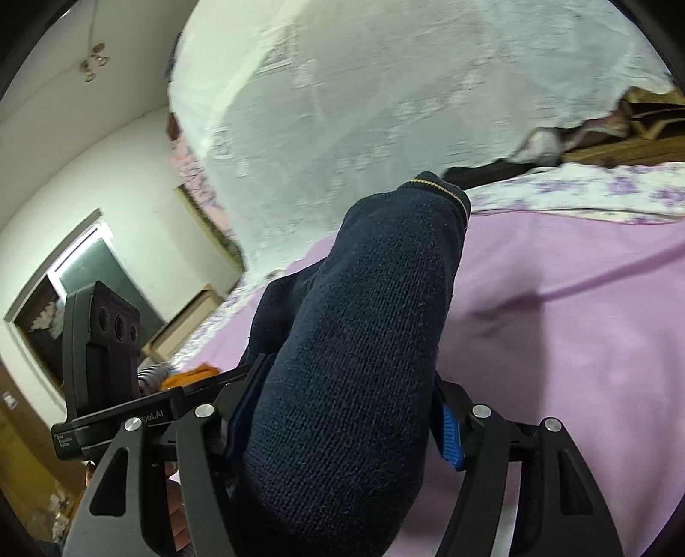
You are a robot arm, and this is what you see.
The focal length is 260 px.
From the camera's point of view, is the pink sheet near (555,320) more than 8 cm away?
Yes.
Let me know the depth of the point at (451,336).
It's roughly 24.0 cm from the lens.
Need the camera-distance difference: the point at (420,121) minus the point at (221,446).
Roughly 39.8 cm farther from the camera.
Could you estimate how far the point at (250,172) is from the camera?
84.0 cm or so.
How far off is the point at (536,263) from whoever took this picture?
The depth is 22.3 cm.
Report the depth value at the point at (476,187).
Maybe 44.1 cm.
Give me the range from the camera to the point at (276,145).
Somewhere near 70.2 cm.
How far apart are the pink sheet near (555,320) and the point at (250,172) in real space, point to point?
95.5 cm
